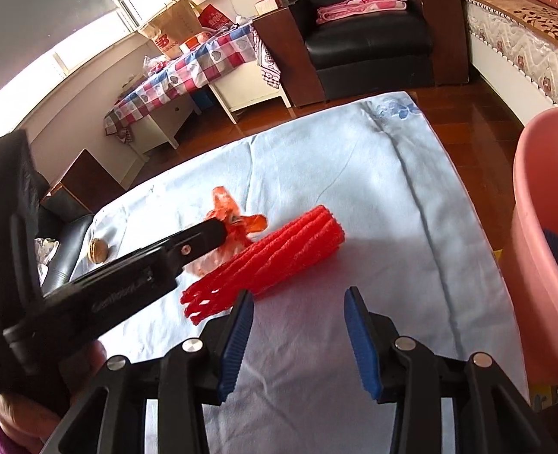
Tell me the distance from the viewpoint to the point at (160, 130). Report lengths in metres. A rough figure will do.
Maybe 1.60 metres.
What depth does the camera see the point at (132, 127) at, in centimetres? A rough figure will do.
160 centimetres or so.
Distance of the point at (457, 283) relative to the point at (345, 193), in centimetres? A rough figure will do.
approx 11 centimetres
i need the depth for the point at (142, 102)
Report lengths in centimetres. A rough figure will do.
Around 138 centimetres.
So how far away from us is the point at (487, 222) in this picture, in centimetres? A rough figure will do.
About 57 centimetres from the camera.
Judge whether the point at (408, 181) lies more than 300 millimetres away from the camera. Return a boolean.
false
